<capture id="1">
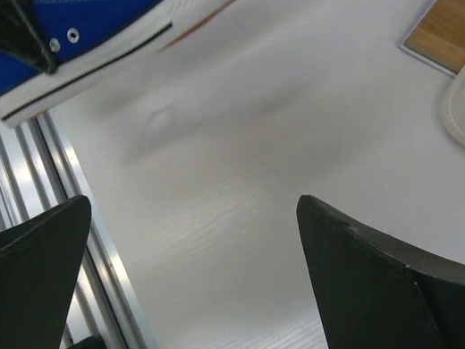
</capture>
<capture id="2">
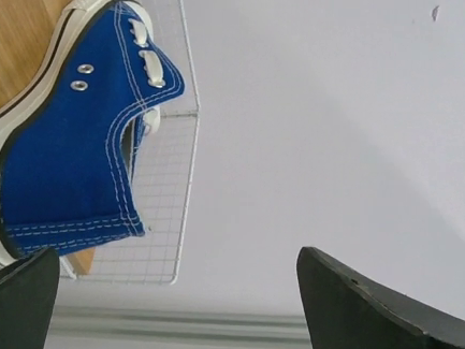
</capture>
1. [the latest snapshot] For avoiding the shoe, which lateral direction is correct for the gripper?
right
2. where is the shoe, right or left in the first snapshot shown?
left
